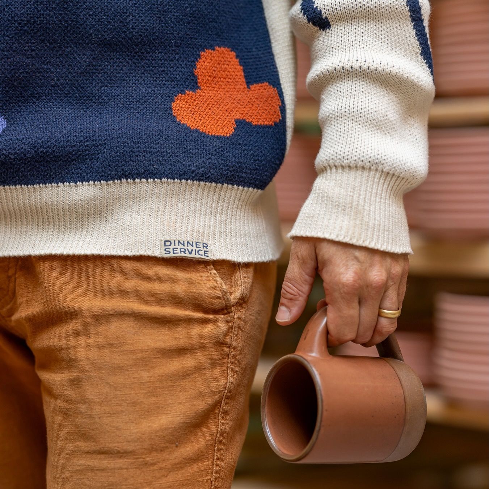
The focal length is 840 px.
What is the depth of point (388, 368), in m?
0.639
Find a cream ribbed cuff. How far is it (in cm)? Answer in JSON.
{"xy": [356, 209], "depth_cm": 63.4}
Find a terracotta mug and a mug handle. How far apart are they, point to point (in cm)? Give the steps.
Terracotta mug: at (342, 403), depth ≈ 60.0 cm
Mug handle: at (320, 341), depth ≈ 63.1 cm
Gap across the image ≈ 4.3 cm
Depth gap = 63.1 - 60.0 = 3.1 cm
Distance = √(gap across the image² + depth gap²) = √(4.3² + 3.1²) = 5.3 cm
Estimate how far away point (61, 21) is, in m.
0.633
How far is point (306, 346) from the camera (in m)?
0.631
